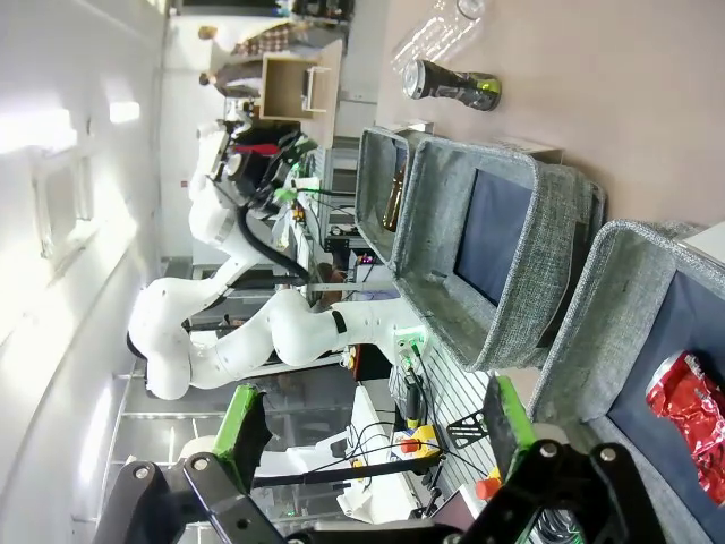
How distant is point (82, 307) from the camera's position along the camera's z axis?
2705 mm

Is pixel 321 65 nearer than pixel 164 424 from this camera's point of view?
Yes

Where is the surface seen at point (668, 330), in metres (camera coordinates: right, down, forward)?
(0.257, 0.043, 0.277)

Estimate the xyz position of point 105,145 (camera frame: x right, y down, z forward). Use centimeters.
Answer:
(-229.8, -119.5, 303.5)

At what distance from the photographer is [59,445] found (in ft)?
7.194

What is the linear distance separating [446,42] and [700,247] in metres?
0.593

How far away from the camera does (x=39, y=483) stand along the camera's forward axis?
181.0 cm

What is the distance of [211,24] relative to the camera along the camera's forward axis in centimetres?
413.8

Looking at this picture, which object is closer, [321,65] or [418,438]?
[418,438]

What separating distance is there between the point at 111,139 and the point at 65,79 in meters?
1.021

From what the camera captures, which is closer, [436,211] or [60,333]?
[436,211]

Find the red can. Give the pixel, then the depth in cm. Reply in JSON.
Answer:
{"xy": [690, 423], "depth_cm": 21.7}

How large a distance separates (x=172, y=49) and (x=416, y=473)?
517.4 cm

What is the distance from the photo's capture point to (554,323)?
37.8cm

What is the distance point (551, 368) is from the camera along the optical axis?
32.9 centimetres

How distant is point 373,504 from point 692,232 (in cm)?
119.3

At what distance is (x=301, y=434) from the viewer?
12.470 feet

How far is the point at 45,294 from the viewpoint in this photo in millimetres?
2165

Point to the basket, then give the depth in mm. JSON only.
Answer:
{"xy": [600, 329], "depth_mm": 333}
